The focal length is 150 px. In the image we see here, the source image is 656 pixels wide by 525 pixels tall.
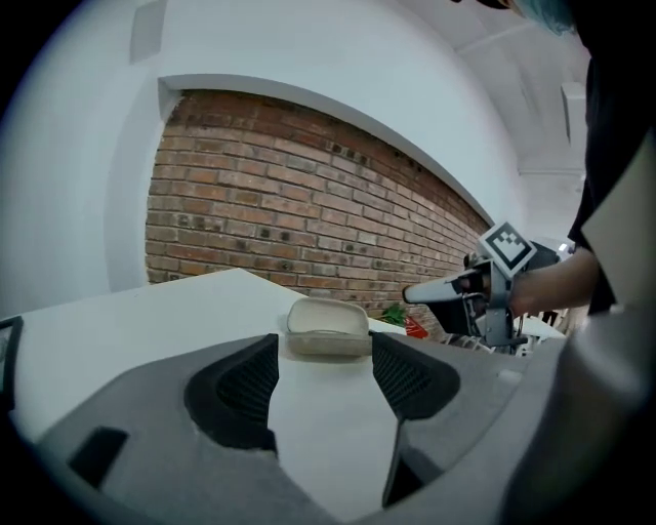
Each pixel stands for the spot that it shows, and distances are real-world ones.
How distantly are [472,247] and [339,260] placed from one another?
1.39m

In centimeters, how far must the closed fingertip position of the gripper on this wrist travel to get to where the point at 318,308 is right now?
20.5

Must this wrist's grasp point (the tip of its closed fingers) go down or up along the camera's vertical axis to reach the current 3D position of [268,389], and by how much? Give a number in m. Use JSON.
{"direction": "down", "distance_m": 0.023}

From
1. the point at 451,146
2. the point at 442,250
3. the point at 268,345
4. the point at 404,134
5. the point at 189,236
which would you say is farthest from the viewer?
the point at 442,250

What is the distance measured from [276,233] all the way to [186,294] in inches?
14.73

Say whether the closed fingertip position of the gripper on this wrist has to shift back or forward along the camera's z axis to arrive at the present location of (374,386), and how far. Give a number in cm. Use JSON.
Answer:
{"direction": "forward", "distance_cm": 8.5}

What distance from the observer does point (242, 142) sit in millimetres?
455

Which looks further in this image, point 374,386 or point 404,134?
point 404,134

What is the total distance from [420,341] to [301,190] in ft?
2.04

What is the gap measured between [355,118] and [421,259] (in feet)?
2.80

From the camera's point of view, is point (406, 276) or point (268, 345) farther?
point (406, 276)

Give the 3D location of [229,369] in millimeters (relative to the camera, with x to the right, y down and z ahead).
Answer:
(-38, 42, 46)

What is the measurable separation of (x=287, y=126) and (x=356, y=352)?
764 mm

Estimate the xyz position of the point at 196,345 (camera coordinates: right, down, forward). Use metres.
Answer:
(-0.211, 0.135, 0.185)

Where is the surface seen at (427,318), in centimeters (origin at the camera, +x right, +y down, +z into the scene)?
(81.2, 46.9, 109.2)

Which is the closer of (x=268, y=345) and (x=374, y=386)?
(x=268, y=345)

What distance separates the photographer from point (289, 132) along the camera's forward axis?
504mm

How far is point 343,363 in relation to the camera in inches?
9.20

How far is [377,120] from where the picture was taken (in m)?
0.46

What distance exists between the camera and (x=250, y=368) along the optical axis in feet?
0.19

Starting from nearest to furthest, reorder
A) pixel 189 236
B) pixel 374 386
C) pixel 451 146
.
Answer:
pixel 374 386 → pixel 189 236 → pixel 451 146

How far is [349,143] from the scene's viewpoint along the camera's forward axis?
591 mm

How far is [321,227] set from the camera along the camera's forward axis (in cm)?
63.8

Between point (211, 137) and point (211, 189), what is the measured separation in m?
0.21

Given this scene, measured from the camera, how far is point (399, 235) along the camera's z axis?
2.598ft

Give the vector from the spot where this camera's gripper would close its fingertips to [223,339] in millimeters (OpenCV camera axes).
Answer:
(-185, 81, 108)

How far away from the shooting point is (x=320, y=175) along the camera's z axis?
58.9 centimetres
